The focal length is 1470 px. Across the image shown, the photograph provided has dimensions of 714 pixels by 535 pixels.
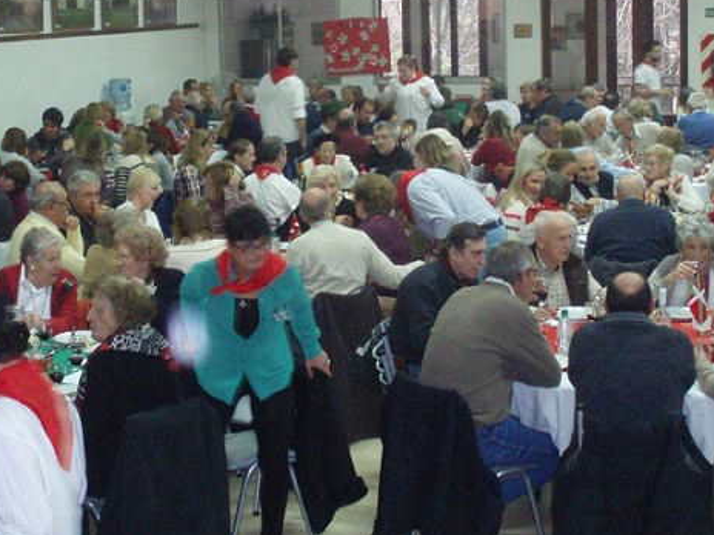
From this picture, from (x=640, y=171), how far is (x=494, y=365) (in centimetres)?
525

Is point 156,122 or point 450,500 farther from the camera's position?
point 156,122

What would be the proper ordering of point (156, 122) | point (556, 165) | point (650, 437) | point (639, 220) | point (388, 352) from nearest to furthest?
point (650, 437) < point (388, 352) < point (639, 220) < point (556, 165) < point (156, 122)

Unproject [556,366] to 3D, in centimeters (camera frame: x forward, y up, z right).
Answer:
(524, -35, 71)

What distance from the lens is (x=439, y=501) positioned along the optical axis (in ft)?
17.1

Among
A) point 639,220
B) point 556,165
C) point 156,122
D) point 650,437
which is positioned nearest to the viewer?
point 650,437

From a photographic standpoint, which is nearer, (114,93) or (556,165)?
(556,165)

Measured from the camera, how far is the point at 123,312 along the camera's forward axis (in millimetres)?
4899

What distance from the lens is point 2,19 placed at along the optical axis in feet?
45.5

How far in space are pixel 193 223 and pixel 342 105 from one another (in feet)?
24.2

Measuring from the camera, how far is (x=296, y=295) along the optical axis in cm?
544

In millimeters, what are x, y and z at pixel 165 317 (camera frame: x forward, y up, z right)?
(5853, -200, -765)

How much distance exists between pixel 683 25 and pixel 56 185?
1187cm

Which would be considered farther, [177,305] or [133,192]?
[133,192]

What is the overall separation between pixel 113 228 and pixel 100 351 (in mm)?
1955

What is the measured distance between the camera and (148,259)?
5.97 metres

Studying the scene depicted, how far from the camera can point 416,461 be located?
17.2 feet

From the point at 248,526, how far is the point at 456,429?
1.34 metres

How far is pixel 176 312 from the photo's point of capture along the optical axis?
19.2 ft

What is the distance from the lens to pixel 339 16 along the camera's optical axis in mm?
18372

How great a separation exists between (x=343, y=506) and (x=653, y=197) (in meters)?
4.06

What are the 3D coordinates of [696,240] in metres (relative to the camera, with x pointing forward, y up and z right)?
(6.34, 0.12, 1.46)

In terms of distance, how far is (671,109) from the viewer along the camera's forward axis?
1760cm
